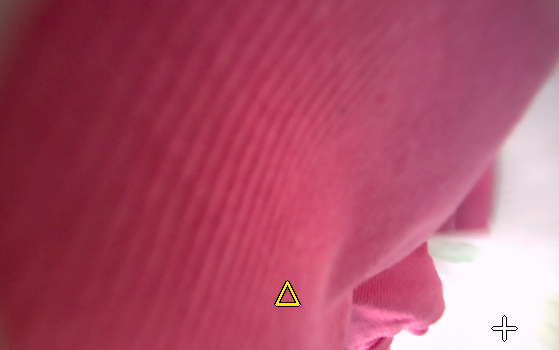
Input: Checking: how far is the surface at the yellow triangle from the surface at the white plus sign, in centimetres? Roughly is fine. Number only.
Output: 18
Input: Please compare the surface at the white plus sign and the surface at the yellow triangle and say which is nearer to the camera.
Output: surface at the yellow triangle
